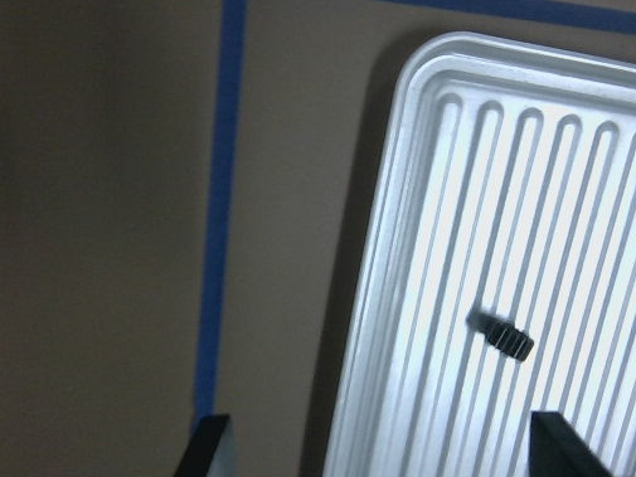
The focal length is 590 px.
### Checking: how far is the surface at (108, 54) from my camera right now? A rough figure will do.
0.24 meters

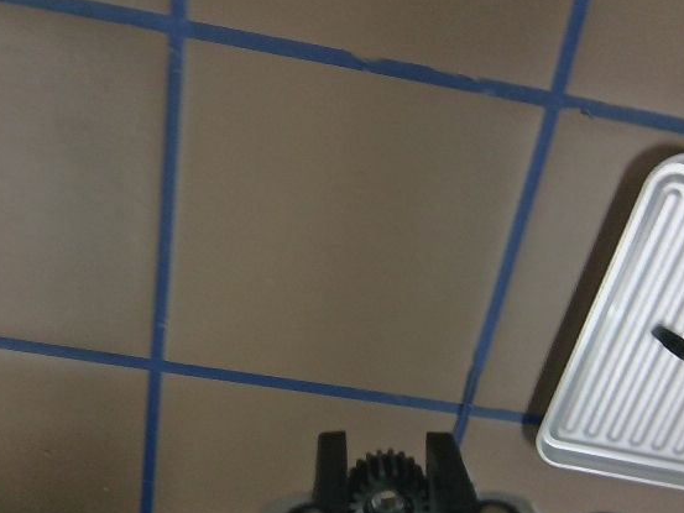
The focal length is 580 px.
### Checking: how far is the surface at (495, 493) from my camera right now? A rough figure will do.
0.48 meters

